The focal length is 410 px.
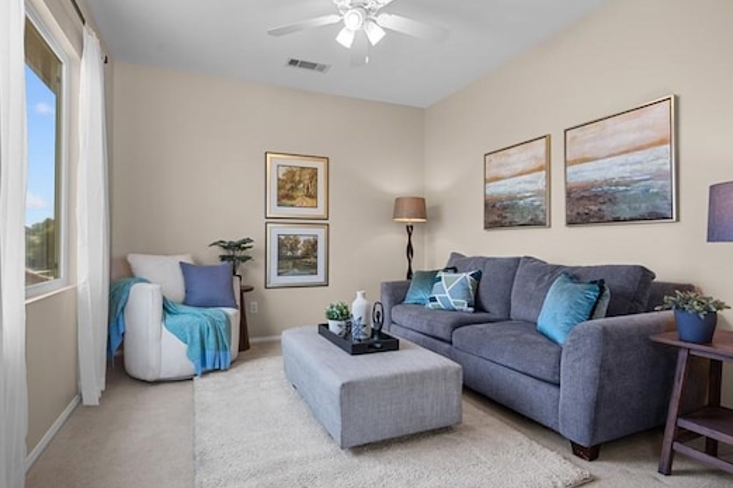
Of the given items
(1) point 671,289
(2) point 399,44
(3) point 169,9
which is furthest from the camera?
(2) point 399,44

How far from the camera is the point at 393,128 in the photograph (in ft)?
16.6

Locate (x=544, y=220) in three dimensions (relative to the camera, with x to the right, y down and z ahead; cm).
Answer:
(151, -20, 354)

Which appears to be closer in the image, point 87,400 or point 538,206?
point 87,400

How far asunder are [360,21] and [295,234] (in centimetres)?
241

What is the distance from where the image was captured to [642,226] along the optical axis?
2787 millimetres

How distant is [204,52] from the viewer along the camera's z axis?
3640mm

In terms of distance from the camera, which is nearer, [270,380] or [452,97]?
[270,380]

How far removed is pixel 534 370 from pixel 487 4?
2484mm

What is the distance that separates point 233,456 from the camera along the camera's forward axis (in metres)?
1.97

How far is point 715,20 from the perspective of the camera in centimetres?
239

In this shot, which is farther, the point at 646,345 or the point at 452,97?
the point at 452,97

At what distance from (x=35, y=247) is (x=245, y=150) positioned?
7.77 feet

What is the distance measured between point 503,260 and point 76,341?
10.5ft

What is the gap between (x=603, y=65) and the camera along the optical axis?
3016mm

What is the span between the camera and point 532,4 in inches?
116

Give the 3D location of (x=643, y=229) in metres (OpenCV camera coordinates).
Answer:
(1.84, -0.10, 2.78)

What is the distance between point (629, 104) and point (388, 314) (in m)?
2.46

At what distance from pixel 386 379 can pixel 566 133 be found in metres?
2.49

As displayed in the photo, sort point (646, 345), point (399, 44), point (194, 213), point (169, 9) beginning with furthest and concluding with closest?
point (194, 213), point (399, 44), point (169, 9), point (646, 345)

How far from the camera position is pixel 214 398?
2689 millimetres

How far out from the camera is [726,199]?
6.17 feet

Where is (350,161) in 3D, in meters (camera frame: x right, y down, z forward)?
(-0.19, -0.96, 4.81)
